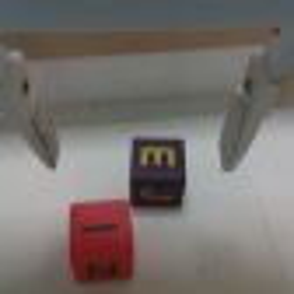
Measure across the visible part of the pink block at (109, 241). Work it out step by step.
Actual size ≈ 3.0 cm
Endpoints: (71, 241), (131, 241)
Size in the image = 131 - 71 = 60 px
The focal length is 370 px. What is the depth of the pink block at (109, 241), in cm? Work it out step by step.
Distance from the camera = focal length × actual size / size in the image = 370 × 3.0 / 60 = 18.5 cm
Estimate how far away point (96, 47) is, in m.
0.229
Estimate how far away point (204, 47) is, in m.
0.240
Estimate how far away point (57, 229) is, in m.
0.234
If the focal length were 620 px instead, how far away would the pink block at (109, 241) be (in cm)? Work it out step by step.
Distance from the camera = focal length × actual size / size in the image = 620 × 3.0 / 60 = 31.0 cm
